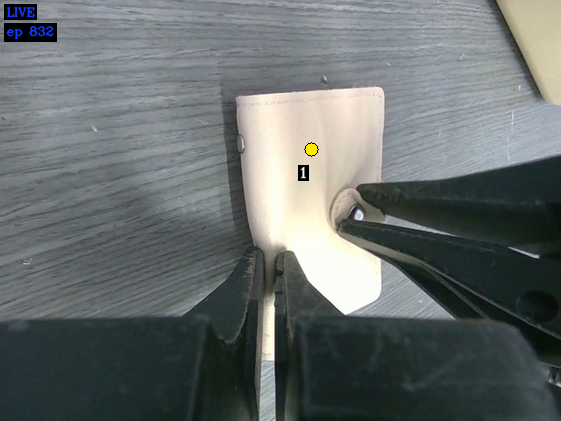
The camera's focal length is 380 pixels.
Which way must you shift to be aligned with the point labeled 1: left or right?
right
